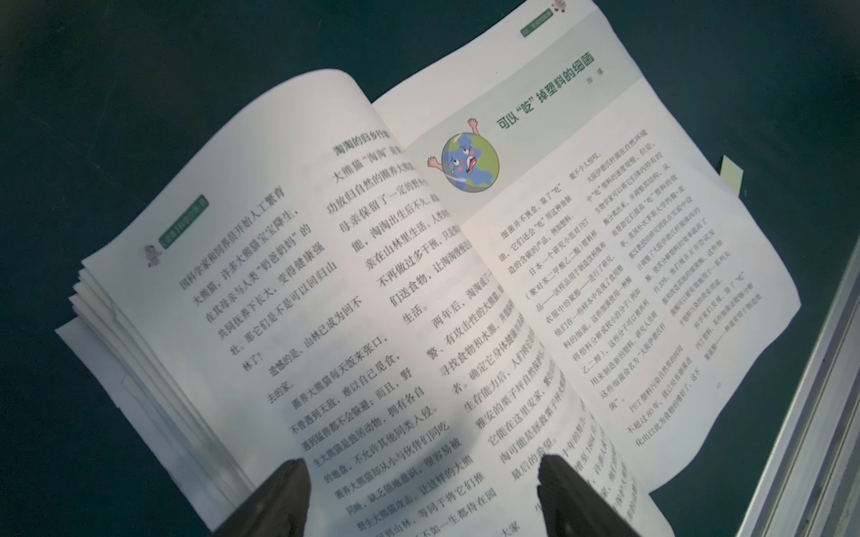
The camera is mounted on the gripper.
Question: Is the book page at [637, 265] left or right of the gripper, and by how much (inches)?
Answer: right: 5.1 inches

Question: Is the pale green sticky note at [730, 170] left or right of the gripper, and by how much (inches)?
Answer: right: 8.0 inches

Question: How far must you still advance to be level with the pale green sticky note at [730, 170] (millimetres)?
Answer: 147 millimetres

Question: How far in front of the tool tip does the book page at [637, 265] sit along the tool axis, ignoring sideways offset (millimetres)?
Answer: 104 millimetres

